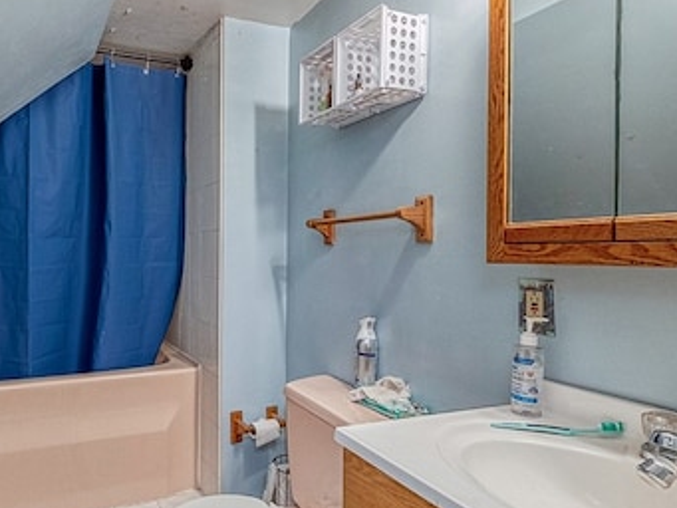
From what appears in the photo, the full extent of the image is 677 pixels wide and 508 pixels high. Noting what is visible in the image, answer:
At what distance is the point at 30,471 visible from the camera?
173cm

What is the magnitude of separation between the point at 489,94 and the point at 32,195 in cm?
166

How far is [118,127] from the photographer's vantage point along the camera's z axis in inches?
80.3

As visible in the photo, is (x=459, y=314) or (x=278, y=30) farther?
(x=278, y=30)

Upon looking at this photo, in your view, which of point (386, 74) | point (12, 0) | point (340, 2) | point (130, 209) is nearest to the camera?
point (12, 0)

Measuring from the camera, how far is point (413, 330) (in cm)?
141

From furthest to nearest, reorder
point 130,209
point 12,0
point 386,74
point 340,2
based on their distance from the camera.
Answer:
point 130,209
point 340,2
point 386,74
point 12,0

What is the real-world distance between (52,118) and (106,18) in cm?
51

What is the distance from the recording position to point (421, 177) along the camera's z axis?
4.59 ft

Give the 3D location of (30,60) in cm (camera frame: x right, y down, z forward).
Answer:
(-93, -59, 142)

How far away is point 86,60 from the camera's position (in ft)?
6.15

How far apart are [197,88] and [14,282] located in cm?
111

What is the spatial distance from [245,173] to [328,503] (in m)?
1.20

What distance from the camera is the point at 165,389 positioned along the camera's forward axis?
79.8 inches

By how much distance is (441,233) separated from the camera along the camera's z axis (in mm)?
1340

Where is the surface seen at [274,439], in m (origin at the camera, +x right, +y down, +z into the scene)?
(-0.26, 0.71, 1.91)

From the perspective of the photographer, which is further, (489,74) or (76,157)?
(76,157)

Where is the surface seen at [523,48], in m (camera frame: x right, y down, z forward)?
(0.34, -0.40, 1.12)

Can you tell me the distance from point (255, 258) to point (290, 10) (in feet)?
3.01

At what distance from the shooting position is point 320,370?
178 cm

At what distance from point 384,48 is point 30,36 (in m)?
0.92

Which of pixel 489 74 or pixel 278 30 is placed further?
pixel 278 30

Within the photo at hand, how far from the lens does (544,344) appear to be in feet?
3.62
